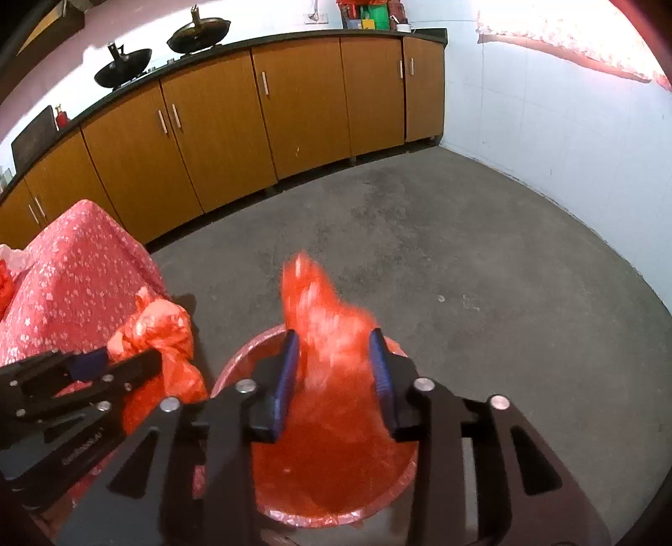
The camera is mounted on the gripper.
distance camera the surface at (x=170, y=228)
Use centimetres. 100.0 cm.
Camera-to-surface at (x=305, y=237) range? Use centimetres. 93.6 cm.
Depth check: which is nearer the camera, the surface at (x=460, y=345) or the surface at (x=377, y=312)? The surface at (x=460, y=345).
